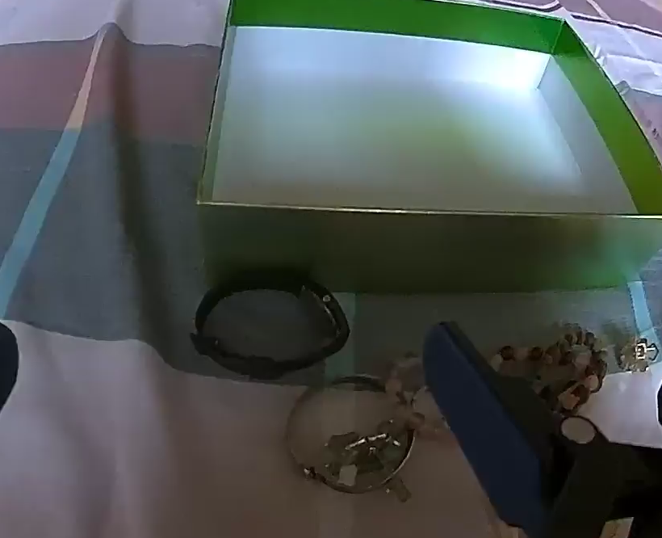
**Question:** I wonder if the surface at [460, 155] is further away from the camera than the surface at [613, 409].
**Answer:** yes

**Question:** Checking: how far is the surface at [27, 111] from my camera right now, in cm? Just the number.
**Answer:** 31.3

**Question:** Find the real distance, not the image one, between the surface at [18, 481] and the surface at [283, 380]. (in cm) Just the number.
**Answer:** 13.8

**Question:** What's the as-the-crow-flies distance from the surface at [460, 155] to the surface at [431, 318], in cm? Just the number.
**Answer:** 13.3

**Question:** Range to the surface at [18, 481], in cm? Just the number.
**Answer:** 18.6

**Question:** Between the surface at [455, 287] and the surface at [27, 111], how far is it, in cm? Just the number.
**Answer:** 32.9

